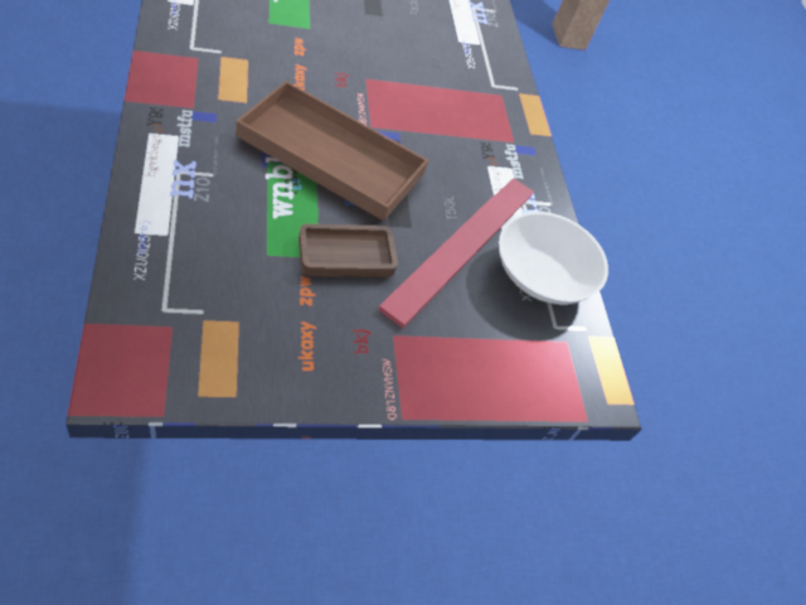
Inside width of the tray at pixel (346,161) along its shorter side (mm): 92
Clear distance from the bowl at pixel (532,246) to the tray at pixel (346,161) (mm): 119
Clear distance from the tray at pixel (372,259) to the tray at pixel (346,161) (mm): 21
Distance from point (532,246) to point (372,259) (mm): 192
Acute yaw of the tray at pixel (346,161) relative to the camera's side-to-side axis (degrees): 29
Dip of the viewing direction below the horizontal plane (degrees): 52
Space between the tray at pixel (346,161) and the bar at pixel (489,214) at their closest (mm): 69
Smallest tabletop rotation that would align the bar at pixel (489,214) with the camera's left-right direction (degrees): 54
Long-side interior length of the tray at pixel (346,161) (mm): 194
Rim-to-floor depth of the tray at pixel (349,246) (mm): 9
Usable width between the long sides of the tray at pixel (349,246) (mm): 47
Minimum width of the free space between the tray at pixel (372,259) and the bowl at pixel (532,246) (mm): 111
